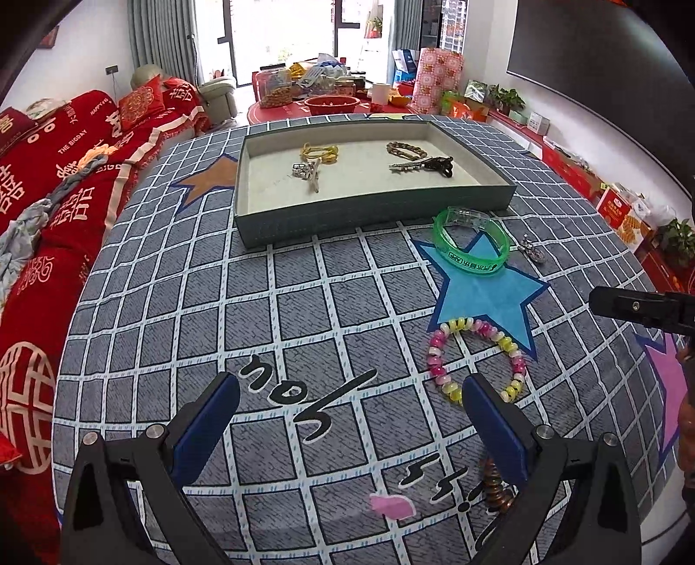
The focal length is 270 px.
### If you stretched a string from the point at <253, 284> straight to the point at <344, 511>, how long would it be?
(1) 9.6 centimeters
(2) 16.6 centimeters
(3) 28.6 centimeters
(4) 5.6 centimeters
(2) 16.6 centimeters

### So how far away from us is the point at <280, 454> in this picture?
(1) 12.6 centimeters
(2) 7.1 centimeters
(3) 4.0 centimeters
(1) 12.6 centimeters

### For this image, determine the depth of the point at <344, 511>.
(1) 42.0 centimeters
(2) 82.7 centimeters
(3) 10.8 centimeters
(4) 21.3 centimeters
(3) 10.8 centimeters

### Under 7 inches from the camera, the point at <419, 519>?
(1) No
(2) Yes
(2) Yes

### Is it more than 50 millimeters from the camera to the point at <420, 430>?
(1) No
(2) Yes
(2) Yes

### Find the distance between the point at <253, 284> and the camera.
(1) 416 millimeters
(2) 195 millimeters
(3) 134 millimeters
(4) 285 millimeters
(2) 195 millimeters

